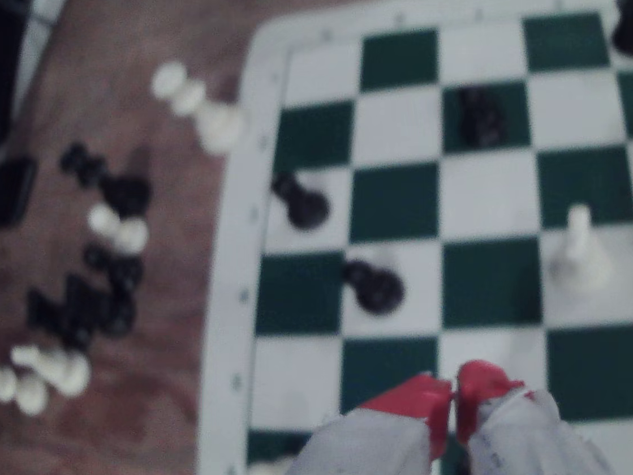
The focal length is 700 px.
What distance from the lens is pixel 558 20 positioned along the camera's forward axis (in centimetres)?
25.8

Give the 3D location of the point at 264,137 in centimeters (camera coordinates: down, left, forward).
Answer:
(-4.2, 2.2, 28.8)

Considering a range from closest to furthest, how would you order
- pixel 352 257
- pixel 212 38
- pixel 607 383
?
pixel 607 383 < pixel 352 257 < pixel 212 38

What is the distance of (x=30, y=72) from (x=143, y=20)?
3.43 inches

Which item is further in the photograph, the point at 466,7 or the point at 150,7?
the point at 150,7

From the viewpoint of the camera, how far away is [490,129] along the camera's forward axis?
24.7 cm

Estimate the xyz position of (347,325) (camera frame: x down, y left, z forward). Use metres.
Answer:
(0.031, -0.011, 0.246)

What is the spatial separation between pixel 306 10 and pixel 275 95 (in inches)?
1.82

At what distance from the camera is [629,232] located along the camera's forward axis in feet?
0.721

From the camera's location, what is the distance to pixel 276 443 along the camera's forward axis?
241 mm

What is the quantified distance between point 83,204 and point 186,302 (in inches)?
3.34

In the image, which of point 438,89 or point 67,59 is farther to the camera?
point 67,59

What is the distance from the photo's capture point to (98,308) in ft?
0.943

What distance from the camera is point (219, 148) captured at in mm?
292

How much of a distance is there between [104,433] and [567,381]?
185 mm

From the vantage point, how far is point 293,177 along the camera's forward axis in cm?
25.8

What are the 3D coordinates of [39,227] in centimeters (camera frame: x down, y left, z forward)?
(-0.5, 14.1, 32.4)

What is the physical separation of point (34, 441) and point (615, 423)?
24.5cm

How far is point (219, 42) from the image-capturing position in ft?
1.048

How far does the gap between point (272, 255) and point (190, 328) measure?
0.146ft

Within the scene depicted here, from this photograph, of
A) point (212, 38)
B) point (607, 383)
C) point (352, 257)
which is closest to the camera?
point (607, 383)

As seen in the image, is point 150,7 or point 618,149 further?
point 150,7

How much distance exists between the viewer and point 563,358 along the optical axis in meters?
0.214
